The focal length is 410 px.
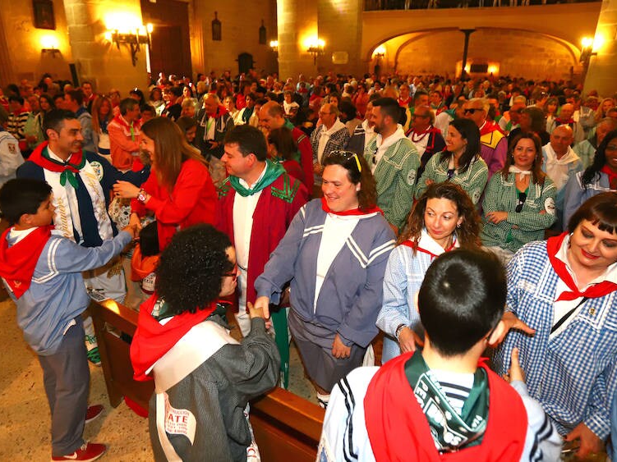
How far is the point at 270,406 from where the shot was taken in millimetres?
1913

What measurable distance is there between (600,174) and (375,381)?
10.4 ft

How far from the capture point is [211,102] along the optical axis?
682 centimetres

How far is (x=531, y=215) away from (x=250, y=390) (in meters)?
2.46

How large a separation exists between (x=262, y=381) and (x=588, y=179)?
3107mm

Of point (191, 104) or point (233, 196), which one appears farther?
point (191, 104)

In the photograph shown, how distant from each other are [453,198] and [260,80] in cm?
1467

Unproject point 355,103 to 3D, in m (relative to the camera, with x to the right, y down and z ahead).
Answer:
(1.17, -3.21, 10.54)

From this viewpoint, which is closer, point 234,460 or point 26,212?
point 234,460

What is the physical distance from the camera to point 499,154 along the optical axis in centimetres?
478

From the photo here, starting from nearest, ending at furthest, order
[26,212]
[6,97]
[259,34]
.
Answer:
[26,212] → [6,97] → [259,34]

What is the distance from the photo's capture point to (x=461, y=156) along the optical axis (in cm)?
357

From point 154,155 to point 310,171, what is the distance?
2116mm

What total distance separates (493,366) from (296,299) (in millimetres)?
1154

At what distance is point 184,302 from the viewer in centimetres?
151

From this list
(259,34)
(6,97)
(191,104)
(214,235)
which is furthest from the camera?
(259,34)

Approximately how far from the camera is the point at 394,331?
6.79 ft

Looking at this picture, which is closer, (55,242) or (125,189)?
(55,242)

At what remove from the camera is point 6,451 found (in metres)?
2.65

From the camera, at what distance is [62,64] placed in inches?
576

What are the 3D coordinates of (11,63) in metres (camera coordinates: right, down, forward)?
(-9.62, -5.43, 12.93)

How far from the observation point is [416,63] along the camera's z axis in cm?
2484

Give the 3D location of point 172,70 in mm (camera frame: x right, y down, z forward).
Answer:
(-6383, -7479, 19034)
